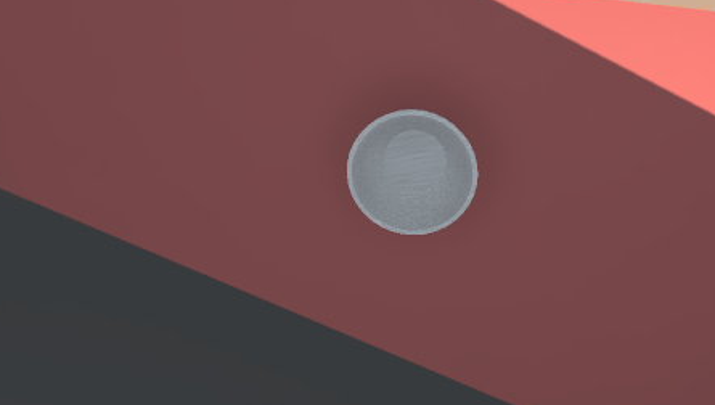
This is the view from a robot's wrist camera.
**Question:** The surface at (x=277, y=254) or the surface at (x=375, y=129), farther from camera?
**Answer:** surface at (x=277, y=254)

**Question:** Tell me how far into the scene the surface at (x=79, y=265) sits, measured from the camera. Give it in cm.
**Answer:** 68.6

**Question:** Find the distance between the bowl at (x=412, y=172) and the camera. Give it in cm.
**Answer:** 43.4

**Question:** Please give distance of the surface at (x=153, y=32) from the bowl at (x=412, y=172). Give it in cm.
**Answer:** 18.3

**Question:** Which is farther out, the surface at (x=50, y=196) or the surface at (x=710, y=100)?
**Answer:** surface at (x=50, y=196)

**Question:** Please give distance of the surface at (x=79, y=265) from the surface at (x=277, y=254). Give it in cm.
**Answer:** 30.1

